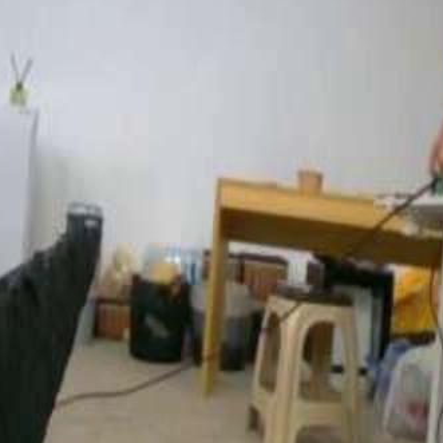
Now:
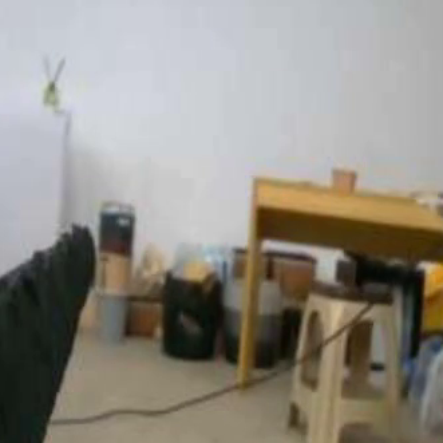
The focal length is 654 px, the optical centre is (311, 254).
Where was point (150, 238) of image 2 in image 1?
[120, 240]
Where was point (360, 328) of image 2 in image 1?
[320, 330]
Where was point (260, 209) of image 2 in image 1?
[223, 210]
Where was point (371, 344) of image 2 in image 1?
[332, 346]
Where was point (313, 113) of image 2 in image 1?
[286, 114]
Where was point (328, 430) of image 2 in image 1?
[285, 433]
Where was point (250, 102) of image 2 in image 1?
[222, 103]
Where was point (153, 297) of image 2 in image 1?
[122, 299]
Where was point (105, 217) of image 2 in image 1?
[72, 218]
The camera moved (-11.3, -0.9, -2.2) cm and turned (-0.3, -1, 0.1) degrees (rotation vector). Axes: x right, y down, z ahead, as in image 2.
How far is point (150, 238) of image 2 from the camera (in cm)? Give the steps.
Match in image 1: (120, 240)
Lens distortion: small
Corrected for the turn = (120, 240) rotated by (0.3, 1, -0.1) degrees = (132, 237)
Disparity in x = 132 - 150 = -18 px
Pixels from centre = 132 - 311 = -179 px
Depth = (focal length * move right - pixels from centre * move ahead) / disparity = (654 * (-11.3) - (-179) * (-2.2)) / (-18) = (-7390.2 - 393.8) / (-18) = -7784 / (-18) = 432.4 cm
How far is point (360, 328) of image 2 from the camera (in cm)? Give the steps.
Match in image 1: (320, 330)
Lens distortion: small, but non-square pixels can throw off triangulation
Estimated depth ~ 250.8 cm
